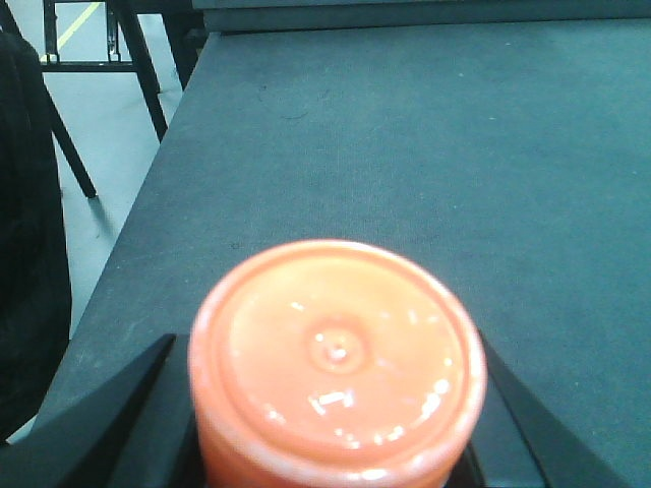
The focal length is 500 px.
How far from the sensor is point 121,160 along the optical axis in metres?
2.07

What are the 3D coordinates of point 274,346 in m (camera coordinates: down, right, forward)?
(0.020, -0.006, 0.082)

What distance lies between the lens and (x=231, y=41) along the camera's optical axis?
87.1 cm

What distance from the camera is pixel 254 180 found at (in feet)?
1.94

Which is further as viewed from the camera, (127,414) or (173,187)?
(173,187)

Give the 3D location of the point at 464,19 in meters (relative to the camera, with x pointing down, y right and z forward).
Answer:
(-0.338, 0.252, 0.834)

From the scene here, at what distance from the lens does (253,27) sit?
0.87 metres

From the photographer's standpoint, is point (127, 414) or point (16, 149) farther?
point (16, 149)

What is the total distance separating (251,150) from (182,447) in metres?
0.57

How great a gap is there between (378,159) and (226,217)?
0.19 metres

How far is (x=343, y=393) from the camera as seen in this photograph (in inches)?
3.00

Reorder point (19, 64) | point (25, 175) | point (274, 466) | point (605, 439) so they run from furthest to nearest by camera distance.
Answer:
point (25, 175) > point (19, 64) > point (605, 439) > point (274, 466)

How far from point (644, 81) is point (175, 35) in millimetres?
1138

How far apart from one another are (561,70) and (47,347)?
0.90 meters

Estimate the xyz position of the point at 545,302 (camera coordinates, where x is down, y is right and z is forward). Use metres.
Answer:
(0.068, 0.202, 0.436)

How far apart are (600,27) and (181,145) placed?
67.1cm

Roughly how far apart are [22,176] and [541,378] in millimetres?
729

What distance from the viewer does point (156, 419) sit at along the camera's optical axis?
0.08 meters

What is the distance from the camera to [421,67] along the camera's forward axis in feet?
2.45

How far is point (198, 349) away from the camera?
8.1 cm

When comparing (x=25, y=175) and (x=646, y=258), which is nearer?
(x=646, y=258)

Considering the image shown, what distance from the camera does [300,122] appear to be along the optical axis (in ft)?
2.20

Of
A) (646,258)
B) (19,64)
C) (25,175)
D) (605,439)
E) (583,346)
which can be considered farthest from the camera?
(25,175)
